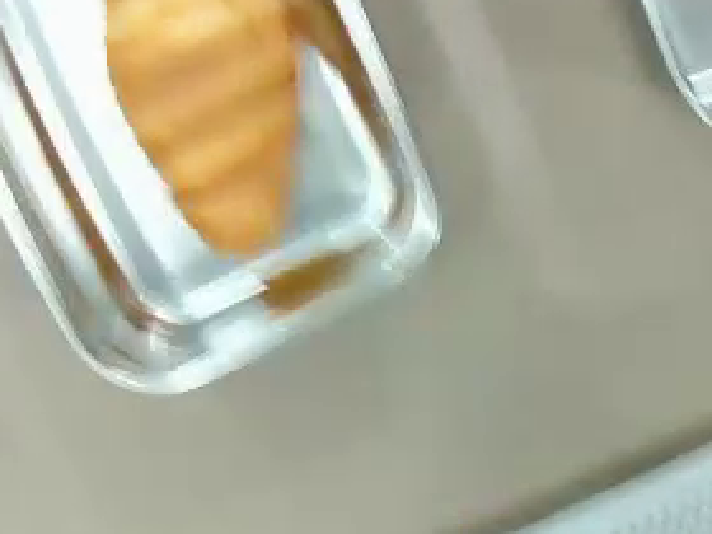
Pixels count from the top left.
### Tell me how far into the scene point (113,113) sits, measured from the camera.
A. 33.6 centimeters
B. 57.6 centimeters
A

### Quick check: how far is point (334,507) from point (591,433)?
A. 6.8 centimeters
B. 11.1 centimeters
B

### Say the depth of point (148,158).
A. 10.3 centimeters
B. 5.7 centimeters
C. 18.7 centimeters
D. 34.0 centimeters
D

